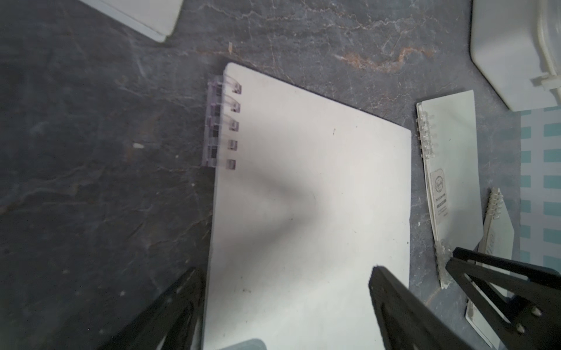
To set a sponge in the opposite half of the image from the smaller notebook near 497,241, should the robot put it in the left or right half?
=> left
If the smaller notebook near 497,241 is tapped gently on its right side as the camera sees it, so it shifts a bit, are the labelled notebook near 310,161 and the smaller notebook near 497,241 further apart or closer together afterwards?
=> closer together
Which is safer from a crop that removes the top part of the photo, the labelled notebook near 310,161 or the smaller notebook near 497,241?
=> the smaller notebook
